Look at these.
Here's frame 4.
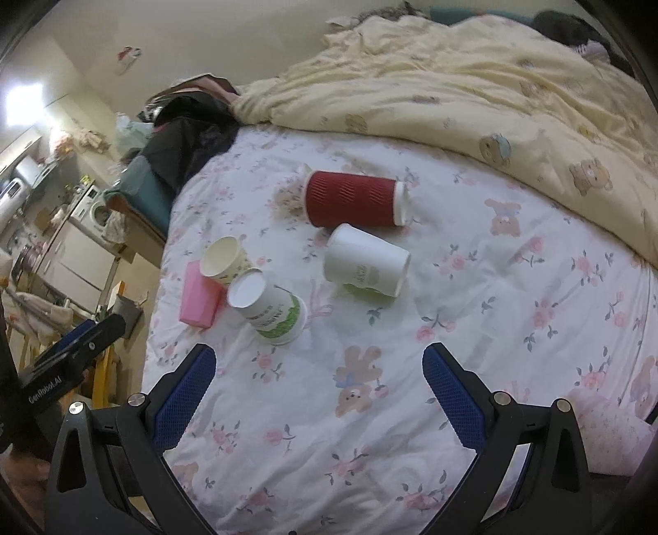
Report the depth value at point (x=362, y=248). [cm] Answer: 25.8 cm
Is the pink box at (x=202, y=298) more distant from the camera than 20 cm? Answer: yes
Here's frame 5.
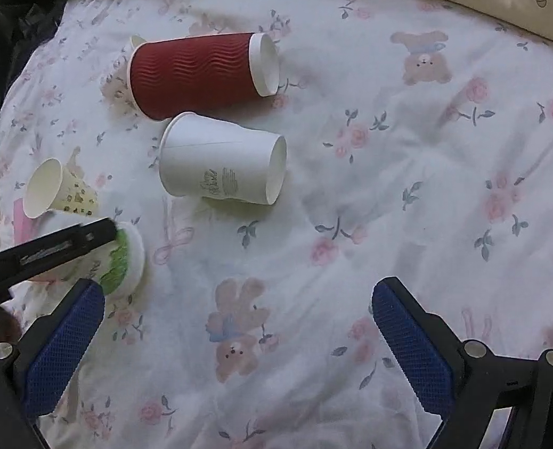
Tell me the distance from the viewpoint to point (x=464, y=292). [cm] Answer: 17.6 cm
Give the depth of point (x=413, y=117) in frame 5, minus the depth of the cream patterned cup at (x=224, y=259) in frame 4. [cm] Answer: -11.1 cm
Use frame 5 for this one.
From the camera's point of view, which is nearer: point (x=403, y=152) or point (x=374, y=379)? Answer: point (x=374, y=379)
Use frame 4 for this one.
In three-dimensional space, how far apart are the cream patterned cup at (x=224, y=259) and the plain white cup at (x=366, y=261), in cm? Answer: 19.5 cm
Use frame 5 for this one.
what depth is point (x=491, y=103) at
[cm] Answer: 19.5 cm
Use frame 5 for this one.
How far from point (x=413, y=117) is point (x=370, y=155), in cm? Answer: 4.5 cm
